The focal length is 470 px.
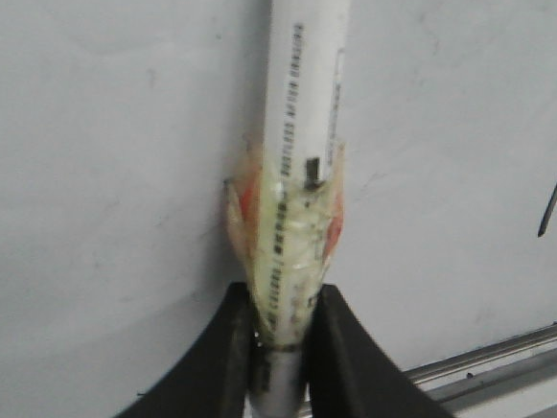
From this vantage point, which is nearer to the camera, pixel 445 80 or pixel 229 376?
pixel 229 376

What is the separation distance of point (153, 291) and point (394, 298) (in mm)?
82

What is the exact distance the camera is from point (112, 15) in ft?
0.294

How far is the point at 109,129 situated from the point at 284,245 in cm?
4.4

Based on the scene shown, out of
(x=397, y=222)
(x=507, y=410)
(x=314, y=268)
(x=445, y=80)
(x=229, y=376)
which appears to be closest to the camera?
(x=229, y=376)

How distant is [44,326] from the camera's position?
118 millimetres

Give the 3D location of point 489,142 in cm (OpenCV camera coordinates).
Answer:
(6.4, -2.0, 14.2)

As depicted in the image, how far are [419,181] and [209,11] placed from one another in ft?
0.258

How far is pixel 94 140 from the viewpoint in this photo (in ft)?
0.327

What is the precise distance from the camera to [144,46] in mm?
94

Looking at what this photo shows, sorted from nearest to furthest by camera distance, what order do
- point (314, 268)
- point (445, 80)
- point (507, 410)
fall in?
point (314, 268), point (445, 80), point (507, 410)

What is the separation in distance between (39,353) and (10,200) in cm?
4.3

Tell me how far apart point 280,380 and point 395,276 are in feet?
0.220

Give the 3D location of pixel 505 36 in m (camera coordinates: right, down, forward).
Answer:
(0.061, -0.046, 0.125)

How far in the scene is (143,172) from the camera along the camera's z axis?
0.107 meters

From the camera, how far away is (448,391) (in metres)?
0.197

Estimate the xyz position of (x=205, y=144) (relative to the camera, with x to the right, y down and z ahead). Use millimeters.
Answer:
(-17, -15, 109)

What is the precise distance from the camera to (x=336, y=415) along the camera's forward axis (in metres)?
0.079

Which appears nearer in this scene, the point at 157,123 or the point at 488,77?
the point at 157,123

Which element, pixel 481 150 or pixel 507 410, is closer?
pixel 481 150

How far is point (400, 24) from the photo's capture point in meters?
0.112

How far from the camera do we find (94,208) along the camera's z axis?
107 mm

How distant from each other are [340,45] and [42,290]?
3.42 inches
